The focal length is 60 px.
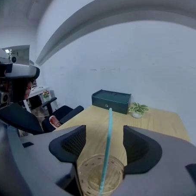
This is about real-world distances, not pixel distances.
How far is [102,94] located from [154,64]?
39.9 centimetres

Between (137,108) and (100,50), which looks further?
(100,50)

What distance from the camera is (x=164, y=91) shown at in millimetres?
279

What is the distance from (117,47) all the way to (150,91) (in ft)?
1.211

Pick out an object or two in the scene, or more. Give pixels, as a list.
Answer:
- straw (109, 134)
- clear plastic cup (87, 174)

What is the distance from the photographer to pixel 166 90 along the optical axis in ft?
0.888

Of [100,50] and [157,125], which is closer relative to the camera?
[157,125]

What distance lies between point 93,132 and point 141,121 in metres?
0.243

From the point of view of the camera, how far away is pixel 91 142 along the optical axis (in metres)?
0.226

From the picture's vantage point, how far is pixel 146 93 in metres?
0.358

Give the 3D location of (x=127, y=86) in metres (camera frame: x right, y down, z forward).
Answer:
(0.208, -0.079, 0.419)

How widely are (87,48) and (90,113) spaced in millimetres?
533

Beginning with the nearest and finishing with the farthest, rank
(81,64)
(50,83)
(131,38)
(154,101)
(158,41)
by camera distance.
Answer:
(158,41)
(131,38)
(154,101)
(81,64)
(50,83)

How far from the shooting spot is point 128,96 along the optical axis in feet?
1.324

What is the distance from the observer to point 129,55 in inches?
13.18

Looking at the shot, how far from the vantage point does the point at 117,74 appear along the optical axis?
429mm

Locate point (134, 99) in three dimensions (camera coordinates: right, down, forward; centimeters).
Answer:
(25.9, 1.4, 42.2)

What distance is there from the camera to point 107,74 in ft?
1.562
